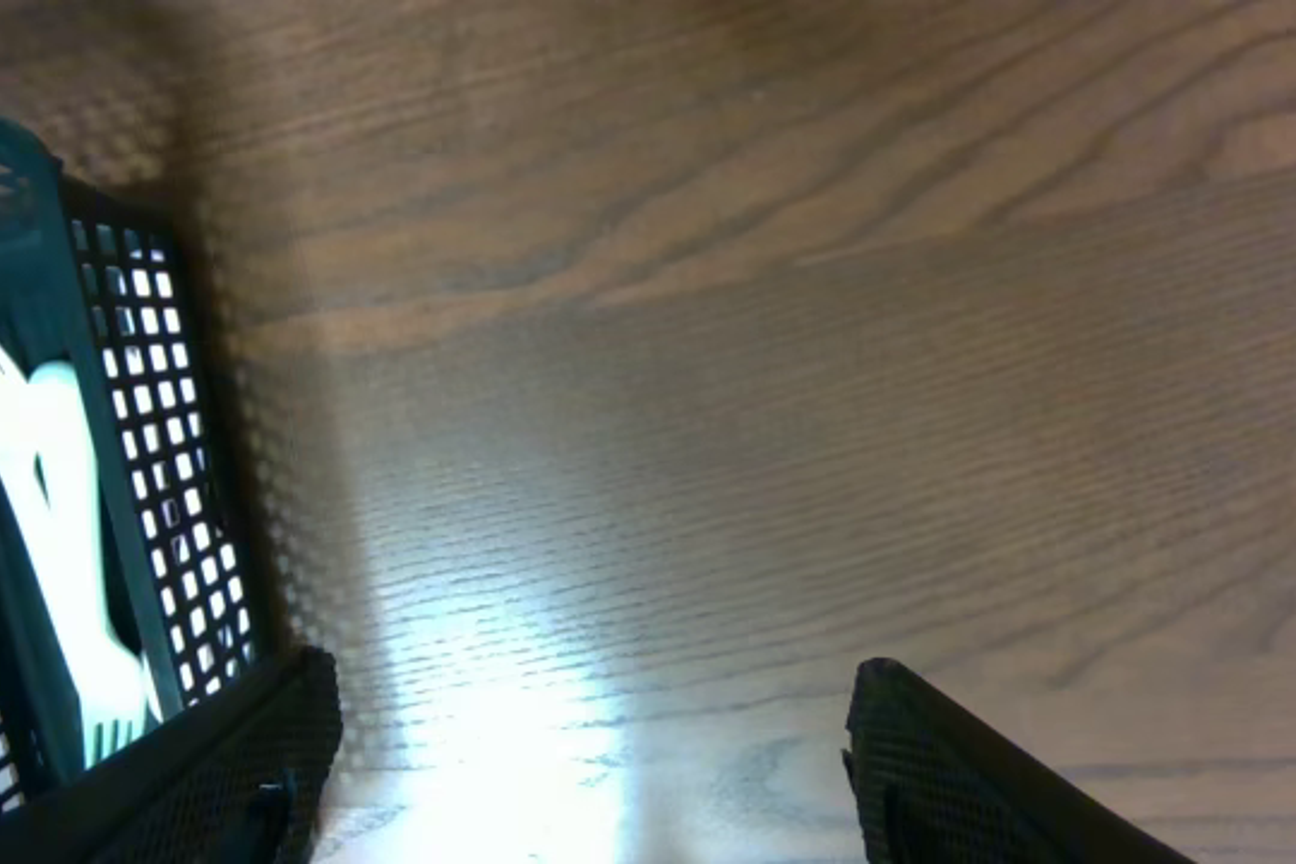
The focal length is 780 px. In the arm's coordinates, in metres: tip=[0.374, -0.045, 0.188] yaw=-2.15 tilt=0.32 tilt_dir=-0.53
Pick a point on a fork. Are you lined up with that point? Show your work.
Fork: at (1, 397)
Going straight down, the gripper lands at: (599, 461)
Error right in the image ≈ -0.222 m
Error up in the image ≈ 0.023 m
Image right, in the arm's axes = (cos(yaw), sin(yaw)) = (cos(-2.15), sin(-2.15)) = (-0.547, -0.837)
Image up, in the arm's axes = (-sin(yaw), cos(yaw)) = (0.837, -0.547)
Move = error right × image right + error up × image up = -0.222 × (-0.547, -0.837) + 0.023 × (0.837, -0.547) = (0.141, 0.173) m
Target = tip + move = (0.374, -0.045) + (0.141, 0.173) = (0.515, 0.128) m
Distance to move = √(0.141² + 0.173²) = 0.223 m
Lined up (within 0.02 m)? 0.223 ≥ 0.02, so no
